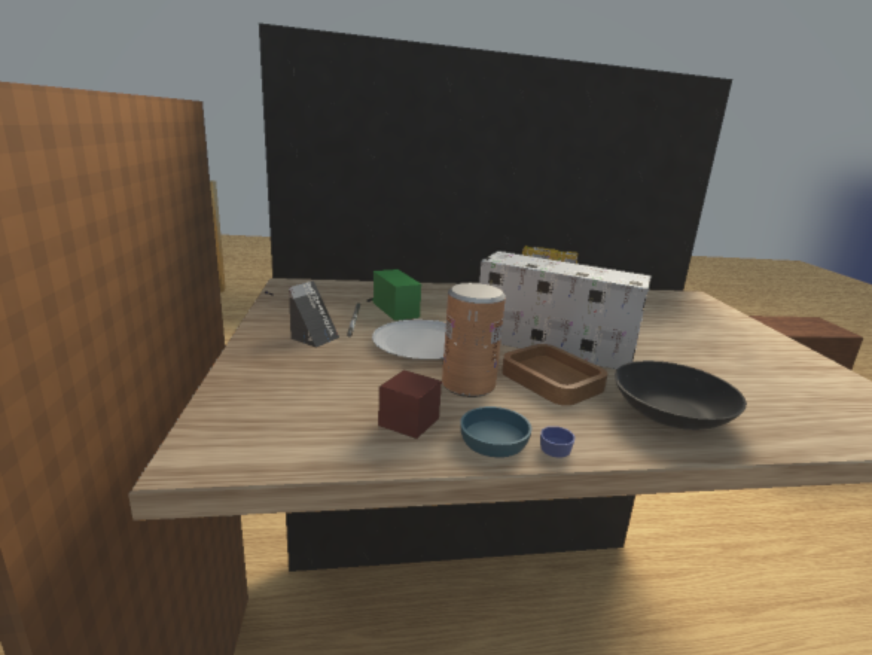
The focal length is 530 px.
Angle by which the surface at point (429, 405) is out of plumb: 0°
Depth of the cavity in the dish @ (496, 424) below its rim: 0.6 inches
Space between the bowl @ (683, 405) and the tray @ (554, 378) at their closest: 0.6 inches
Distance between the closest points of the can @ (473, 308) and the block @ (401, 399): 2.2 inches
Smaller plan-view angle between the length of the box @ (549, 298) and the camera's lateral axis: 24°
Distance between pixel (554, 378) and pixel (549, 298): 4.8 inches
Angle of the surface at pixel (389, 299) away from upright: 0°
